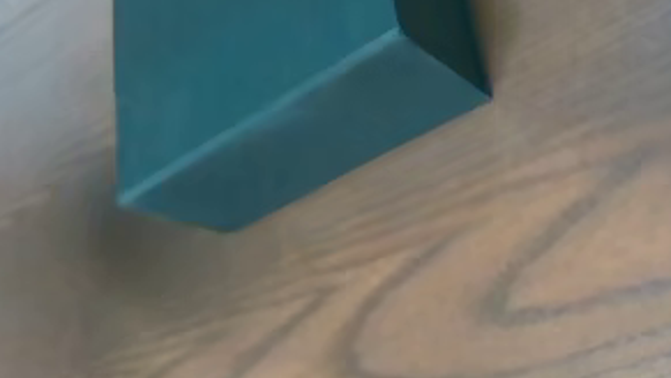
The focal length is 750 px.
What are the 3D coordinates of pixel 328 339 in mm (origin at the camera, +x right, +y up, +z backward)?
(-2, -85, -424)

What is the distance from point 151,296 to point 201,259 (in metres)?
0.05

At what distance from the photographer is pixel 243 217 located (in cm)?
47.9

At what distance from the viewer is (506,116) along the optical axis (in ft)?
1.25

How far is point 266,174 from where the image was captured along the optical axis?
432mm

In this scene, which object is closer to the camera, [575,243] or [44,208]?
[575,243]

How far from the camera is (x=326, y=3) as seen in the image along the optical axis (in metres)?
0.37

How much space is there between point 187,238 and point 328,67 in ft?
0.72

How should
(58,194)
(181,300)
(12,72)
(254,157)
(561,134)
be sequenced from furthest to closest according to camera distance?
1. (12,72)
2. (58,194)
3. (181,300)
4. (254,157)
5. (561,134)

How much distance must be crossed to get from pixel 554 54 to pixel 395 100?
3.31 inches

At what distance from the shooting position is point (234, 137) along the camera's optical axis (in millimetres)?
394

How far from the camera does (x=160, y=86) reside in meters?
0.45

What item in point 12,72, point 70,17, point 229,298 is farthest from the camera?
point 12,72

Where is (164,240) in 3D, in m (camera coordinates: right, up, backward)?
(-0.114, -0.037, -0.552)

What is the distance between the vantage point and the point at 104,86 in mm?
662

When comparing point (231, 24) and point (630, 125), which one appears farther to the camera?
point (231, 24)

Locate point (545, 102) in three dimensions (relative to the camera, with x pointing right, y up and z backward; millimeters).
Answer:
(105, 44, -367)

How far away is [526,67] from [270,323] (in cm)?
21.3

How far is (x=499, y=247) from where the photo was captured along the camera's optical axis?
36.3 cm

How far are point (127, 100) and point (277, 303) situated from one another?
5.71 inches

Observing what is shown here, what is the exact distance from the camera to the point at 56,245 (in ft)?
2.13

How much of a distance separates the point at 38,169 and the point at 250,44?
0.37 meters

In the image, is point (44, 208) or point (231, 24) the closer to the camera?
point (231, 24)
